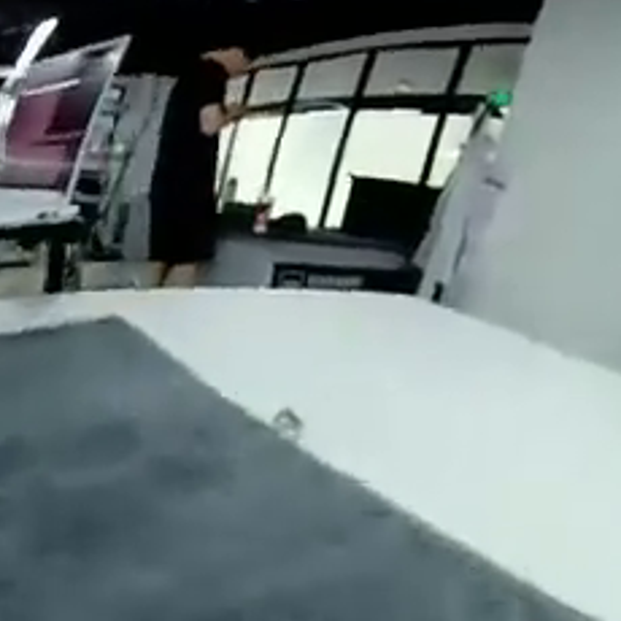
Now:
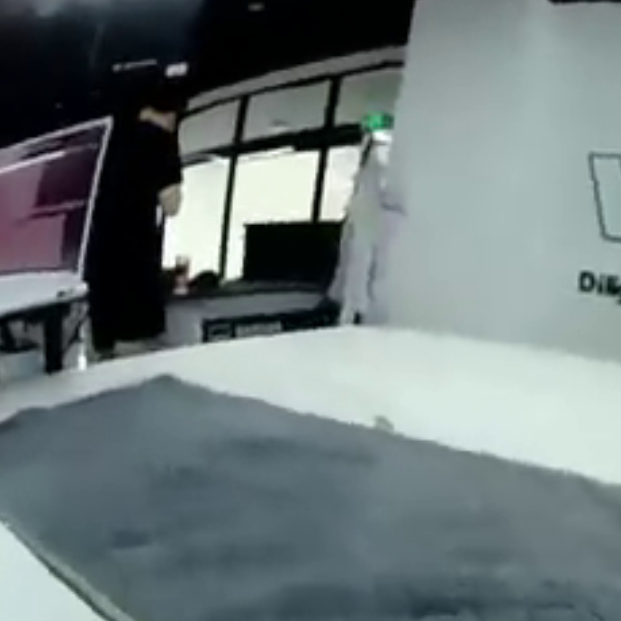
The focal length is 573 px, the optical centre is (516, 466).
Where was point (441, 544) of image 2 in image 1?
[292, 565]
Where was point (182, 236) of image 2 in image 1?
[289, 177]
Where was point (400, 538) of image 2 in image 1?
[253, 547]
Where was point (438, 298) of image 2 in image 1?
[532, 282]
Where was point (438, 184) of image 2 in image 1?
[551, 168]
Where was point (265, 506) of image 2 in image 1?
[150, 475]
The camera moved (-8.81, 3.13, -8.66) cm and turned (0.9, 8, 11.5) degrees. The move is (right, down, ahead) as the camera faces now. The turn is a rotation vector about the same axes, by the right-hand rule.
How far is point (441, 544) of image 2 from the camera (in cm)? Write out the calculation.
Same point in image 1: (292, 565)
Lens distortion: too large to triangulate
Estimated depth ≈ 32.9 cm
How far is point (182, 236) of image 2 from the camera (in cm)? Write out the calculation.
Same point in image 1: (289, 177)
Lens distortion: too large to triangulate
Estimated depth ≈ 441.5 cm
